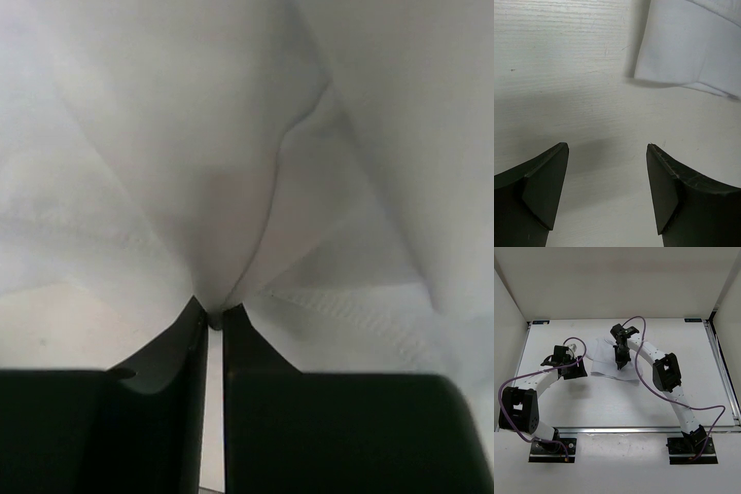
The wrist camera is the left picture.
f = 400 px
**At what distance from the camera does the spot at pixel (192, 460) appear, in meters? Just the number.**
0.069

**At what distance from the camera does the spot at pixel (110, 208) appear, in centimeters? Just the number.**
15.3

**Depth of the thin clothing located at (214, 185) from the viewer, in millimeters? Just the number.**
136

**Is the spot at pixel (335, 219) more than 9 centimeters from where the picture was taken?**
Yes.

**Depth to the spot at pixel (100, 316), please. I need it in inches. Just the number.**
7.9

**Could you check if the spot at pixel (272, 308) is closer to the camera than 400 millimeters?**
Yes.

